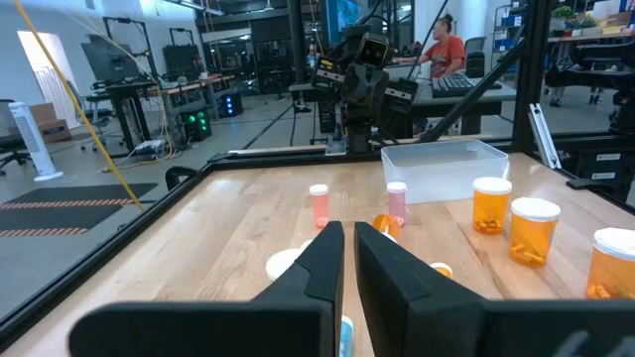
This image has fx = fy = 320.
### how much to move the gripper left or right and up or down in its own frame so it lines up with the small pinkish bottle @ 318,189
1.3 cm left, 11.3 cm down

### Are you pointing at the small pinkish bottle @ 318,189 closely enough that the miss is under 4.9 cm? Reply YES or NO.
NO

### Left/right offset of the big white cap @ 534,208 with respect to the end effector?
21.8 cm right

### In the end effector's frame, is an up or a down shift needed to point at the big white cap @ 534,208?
down

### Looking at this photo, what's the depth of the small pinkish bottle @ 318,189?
46.0 cm

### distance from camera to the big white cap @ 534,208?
34.1 cm

